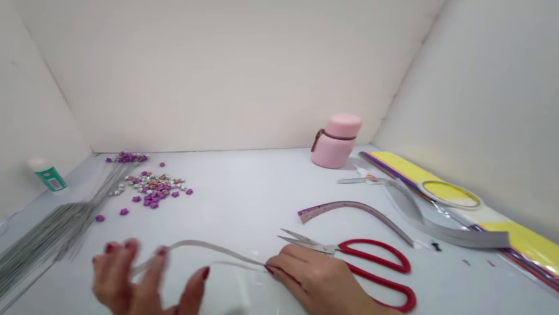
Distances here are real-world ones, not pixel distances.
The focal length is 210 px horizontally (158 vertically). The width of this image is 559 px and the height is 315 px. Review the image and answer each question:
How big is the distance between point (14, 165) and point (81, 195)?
0.135 m

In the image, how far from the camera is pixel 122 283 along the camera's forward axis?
12.4 centimetres

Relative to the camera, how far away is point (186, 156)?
516 millimetres

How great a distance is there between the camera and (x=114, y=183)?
0.363m

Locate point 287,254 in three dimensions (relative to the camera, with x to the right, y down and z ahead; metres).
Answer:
(0.005, 0.153, 0.268)

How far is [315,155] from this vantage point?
0.570 meters

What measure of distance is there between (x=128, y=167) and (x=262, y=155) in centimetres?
34.8

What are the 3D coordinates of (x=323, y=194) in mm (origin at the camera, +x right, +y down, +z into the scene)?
(81, 97, 465)

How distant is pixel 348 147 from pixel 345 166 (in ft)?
0.246

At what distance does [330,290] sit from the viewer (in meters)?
0.234

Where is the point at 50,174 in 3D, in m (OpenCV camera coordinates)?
(-0.414, 0.045, 0.282)

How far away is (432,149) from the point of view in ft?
1.998

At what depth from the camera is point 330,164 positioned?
1.830 feet

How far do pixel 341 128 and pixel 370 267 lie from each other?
329mm

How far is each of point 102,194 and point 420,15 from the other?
84.4 cm

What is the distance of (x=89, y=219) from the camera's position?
284 millimetres

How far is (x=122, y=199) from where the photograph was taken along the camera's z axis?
13.24 inches

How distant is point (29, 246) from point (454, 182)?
0.825 meters
